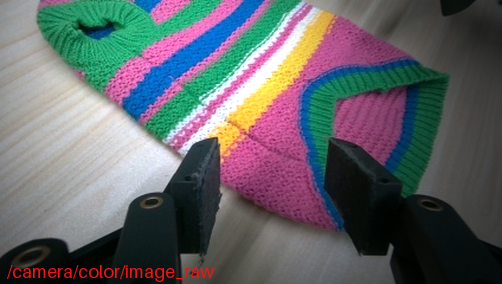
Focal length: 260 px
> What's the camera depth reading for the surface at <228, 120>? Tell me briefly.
About 14.9 centimeters.
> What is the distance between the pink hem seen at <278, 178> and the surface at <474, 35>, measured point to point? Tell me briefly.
25.7 centimeters or so.
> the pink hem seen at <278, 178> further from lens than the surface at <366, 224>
Yes
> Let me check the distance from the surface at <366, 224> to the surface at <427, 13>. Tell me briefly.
Just about 27.0 centimeters.
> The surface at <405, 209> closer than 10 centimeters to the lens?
Yes
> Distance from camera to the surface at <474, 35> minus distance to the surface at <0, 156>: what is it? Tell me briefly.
Roughly 11.8 centimeters farther from the camera.
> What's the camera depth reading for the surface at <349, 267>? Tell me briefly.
It's 13.3 centimeters away.
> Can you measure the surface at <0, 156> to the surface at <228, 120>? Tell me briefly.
Roughly 11.5 centimeters in a straight line.
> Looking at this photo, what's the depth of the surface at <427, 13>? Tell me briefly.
The camera is 25.0 centimeters from the surface at <427, 13>.
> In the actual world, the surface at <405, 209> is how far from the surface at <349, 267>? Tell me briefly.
My estimate is 8.3 centimeters.
